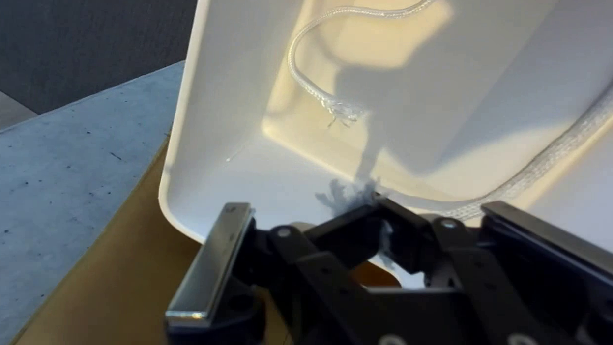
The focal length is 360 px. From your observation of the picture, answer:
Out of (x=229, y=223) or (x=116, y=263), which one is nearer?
(x=229, y=223)

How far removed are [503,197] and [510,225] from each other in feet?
0.795

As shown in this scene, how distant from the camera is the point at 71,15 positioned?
3.901 ft

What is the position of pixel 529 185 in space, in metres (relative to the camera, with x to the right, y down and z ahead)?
(0.202, 0.012, 0.327)

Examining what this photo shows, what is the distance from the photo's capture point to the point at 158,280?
287 millimetres

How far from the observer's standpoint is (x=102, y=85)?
1.290 metres

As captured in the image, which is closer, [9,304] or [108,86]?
[9,304]

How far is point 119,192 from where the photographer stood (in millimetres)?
544

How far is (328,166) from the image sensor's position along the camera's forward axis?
1.218ft

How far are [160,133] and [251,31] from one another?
19.48 inches

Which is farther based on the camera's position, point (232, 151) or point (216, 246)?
point (232, 151)

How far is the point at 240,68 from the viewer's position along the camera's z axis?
258 mm

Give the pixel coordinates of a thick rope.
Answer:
(559,153)

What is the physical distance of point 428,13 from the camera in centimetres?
28.8

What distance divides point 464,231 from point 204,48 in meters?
0.161

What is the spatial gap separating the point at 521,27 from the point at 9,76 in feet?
5.576

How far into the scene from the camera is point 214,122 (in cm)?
26.2

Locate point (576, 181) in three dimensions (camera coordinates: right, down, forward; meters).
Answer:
(0.223, 0.008, 0.297)
